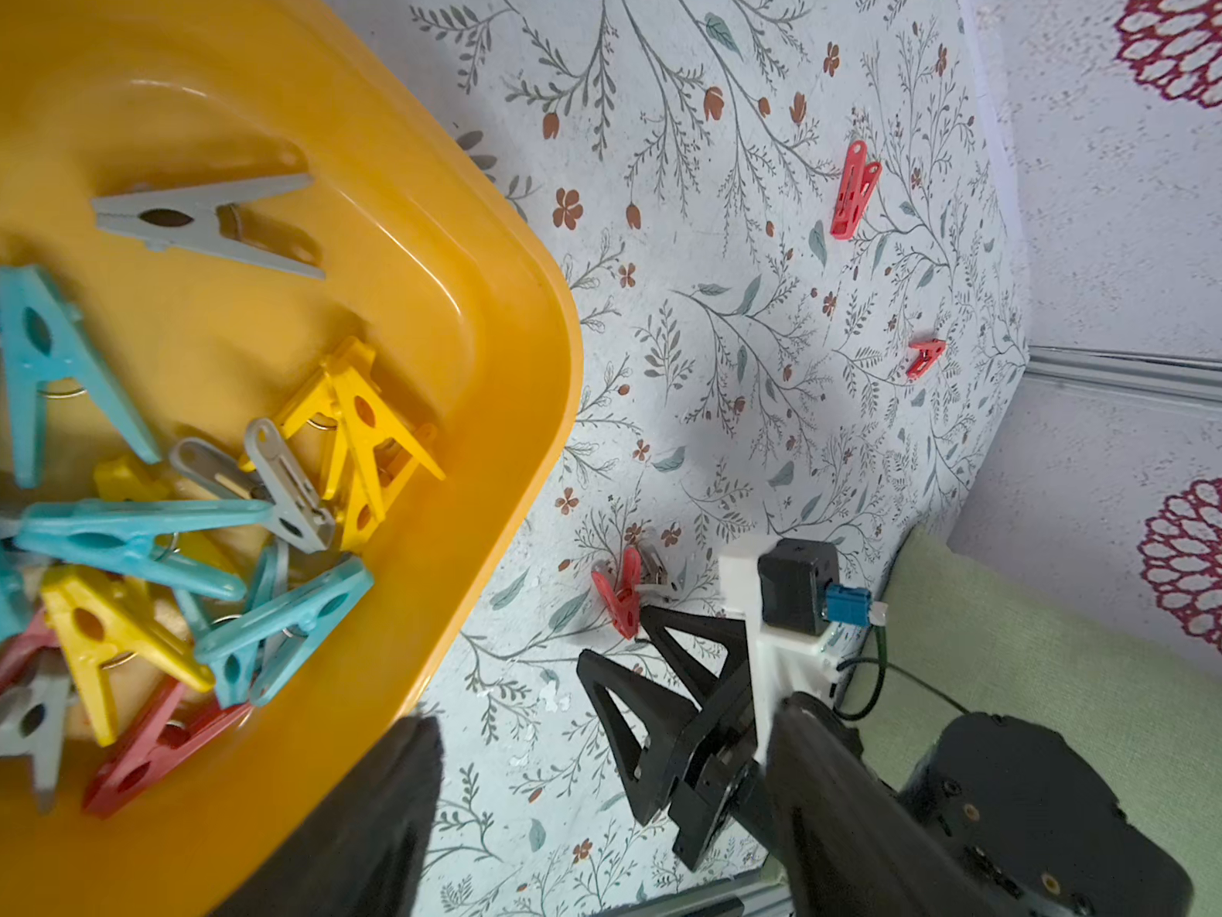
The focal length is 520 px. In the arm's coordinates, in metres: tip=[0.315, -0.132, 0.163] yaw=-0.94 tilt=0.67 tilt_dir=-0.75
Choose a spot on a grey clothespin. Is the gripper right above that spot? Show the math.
Grey clothespin: at (171, 218)
Going straight down, the gripper lands at: (386, 476)
Offset right in the picture ≈ -0.047 m
Offset up in the picture ≈ 0.087 m
Picture right, in the arm's axes = (cos(yaw), sin(yaw)) = (cos(-0.94), sin(-0.94)) = (0.590, -0.808)
Picture up, in the arm's axes = (-sin(yaw), cos(yaw)) = (0.808, 0.590)
Move = offset right × picture right + offset up × picture up = -0.047 × (0.590, -0.808) + 0.087 × (0.808, 0.590) = (0.043, 0.089) m
Goal = tip + move = (0.315, -0.132) + (0.043, 0.089) = (0.358, -0.043) m
Length of the move = √(0.043² + 0.089²) = 0.099 m
Lined up (within 0.02 m)? 0.099 ≥ 0.02, so no
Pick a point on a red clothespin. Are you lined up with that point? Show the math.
Red clothespin: at (857, 183)
Going straight down, the gripper lands at: (386, 476)
Offset right in the picture ≈ 0.328 m
Offset up in the picture ≈ 0.118 m
Picture right, in the arm's axes = (cos(yaw), sin(yaw)) = (cos(-0.94), sin(-0.94)) = (0.590, -0.808)
Picture up, in the arm's axes = (-sin(yaw), cos(yaw)) = (0.808, 0.590)
Move = offset right × picture right + offset up × picture up = 0.328 × (0.590, -0.808) + 0.118 × (0.808, 0.590) = (0.289, -0.195) m
Goal = tip + move = (0.315, -0.132) + (0.289, -0.195) = (0.604, -0.327) m
Length of the move = √(0.289² + (-0.195)²) = 0.349 m
Lined up (within 0.02 m)? 0.349 ≥ 0.02, so no
